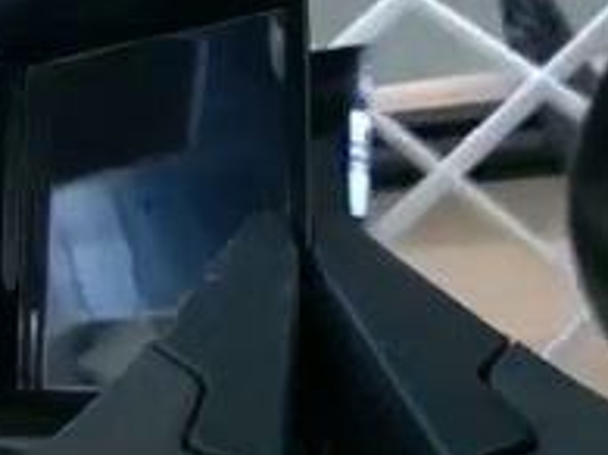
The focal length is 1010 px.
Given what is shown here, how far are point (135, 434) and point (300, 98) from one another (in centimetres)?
6.1

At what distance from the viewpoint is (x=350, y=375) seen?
8.6cm

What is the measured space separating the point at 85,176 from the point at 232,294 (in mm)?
55

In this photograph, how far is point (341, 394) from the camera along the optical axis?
0.090 meters

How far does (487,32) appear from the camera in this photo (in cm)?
18.8

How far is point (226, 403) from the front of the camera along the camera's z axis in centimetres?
6.8

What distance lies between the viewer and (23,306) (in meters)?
0.136

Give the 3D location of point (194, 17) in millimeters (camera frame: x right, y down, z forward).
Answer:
(-14, -27, 131)

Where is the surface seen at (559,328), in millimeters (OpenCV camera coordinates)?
(76, 29, 319)

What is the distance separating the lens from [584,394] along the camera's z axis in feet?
0.234

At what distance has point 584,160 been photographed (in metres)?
0.152

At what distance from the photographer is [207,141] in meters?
0.128

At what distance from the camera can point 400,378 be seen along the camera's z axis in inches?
2.88

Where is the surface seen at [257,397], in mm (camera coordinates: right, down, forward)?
(-3, 11, 69)

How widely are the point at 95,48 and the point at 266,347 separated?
7.3 cm
